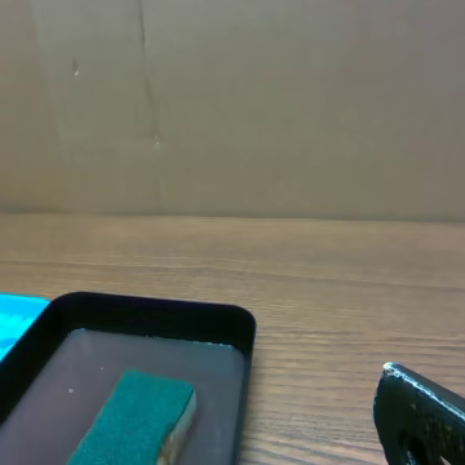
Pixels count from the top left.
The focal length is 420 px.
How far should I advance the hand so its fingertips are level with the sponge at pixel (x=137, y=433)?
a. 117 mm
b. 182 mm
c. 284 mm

a. 117 mm

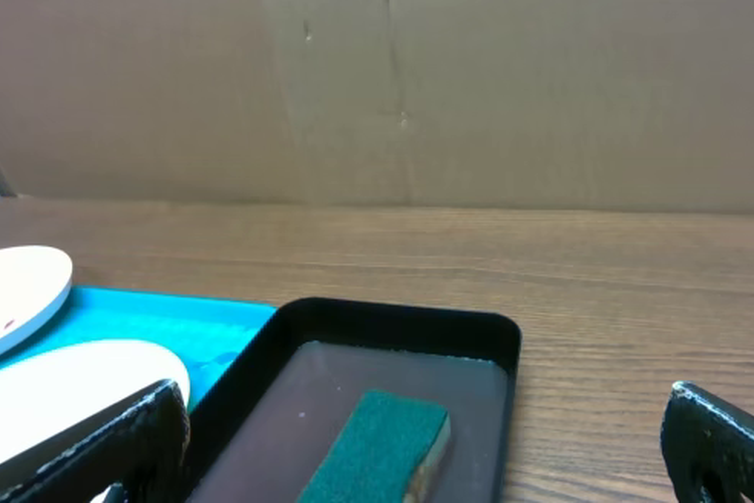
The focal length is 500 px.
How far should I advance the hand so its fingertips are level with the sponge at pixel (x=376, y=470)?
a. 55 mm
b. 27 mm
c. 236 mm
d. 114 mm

d. 114 mm

